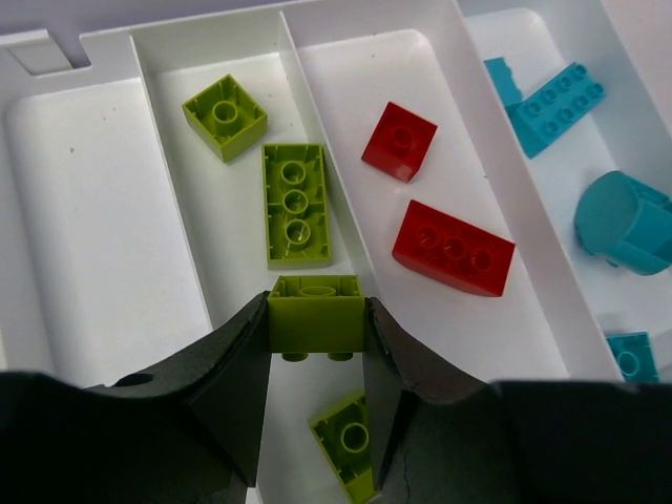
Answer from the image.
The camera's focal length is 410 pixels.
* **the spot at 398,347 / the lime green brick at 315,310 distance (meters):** 0.04
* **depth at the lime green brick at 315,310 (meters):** 0.13
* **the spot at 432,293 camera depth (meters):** 0.23
